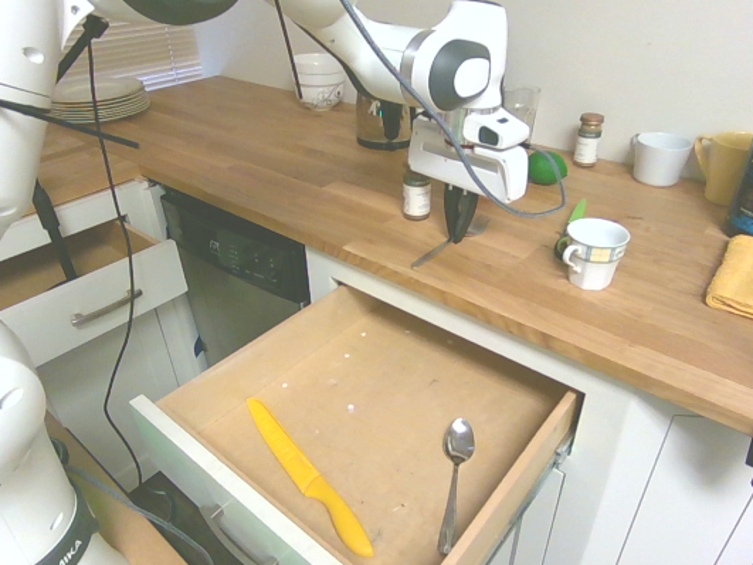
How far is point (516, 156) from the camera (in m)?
0.745
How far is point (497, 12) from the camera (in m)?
0.689
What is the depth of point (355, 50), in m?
0.686
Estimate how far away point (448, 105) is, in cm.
67.4
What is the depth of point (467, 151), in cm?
78.9
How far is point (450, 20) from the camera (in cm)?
67.1
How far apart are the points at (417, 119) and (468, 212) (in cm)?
16.4
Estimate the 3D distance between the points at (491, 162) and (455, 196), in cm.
9.3
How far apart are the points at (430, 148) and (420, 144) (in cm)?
1.9
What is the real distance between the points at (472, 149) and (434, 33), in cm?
17.9
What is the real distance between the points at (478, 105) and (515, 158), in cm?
8.6
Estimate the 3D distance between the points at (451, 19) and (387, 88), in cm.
11.2
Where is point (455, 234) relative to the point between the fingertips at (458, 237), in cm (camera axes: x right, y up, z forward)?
-0.6, 0.4, -1.3
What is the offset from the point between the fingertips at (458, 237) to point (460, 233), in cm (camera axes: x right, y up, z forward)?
-0.1, 0.5, -2.1
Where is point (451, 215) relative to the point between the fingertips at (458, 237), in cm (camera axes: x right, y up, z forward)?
-1.4, 3.4, -2.2
